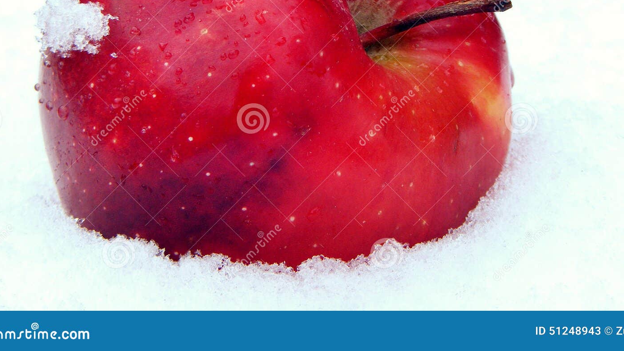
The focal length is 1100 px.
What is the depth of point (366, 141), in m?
0.174
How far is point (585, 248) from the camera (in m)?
0.188
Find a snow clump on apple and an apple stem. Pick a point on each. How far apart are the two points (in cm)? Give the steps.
Snow clump on apple: pixel (70, 23), depth ~ 17.9 cm
Apple stem: pixel (436, 14), depth ~ 18.8 cm
Gap across the image ~ 6.1 cm
Depth gap = 18.8 - 17.9 = 0.9 cm
Total distance = sqrt(gap across the image**2 + depth gap**2) = sqrt(6.1**2 + 0.9**2) = 6.2 cm
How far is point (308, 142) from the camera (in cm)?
17.1
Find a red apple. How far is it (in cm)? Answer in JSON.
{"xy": [276, 69], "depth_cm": 17.0}
